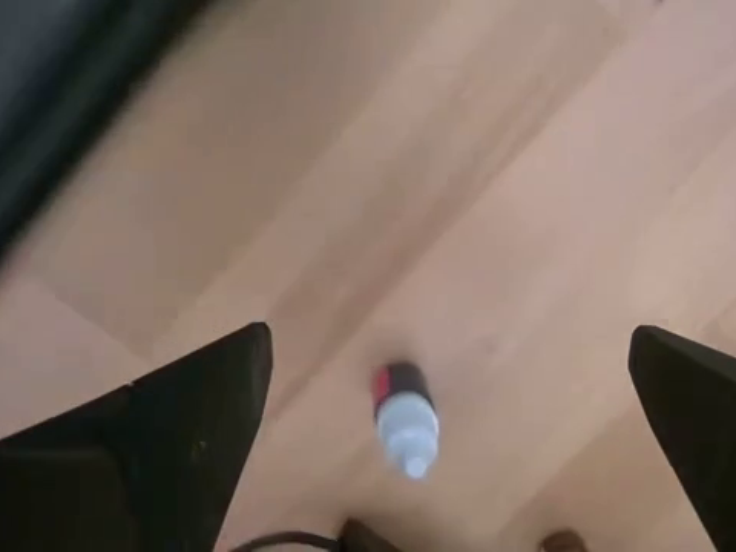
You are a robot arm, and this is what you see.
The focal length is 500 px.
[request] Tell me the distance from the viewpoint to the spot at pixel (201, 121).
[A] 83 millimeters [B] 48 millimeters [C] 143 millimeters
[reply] C
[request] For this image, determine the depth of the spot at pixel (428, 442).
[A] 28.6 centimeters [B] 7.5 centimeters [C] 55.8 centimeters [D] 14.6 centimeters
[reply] D
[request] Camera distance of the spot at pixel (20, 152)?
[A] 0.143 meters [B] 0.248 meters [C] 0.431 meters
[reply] A
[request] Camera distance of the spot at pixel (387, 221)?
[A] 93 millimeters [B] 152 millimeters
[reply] B
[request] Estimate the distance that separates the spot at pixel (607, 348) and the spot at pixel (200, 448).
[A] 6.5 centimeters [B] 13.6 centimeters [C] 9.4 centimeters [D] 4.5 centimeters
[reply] B
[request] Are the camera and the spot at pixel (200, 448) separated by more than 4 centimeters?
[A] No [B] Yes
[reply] B
